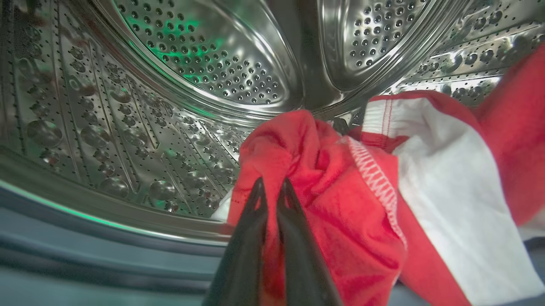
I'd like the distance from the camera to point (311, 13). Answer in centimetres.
28.0 cm
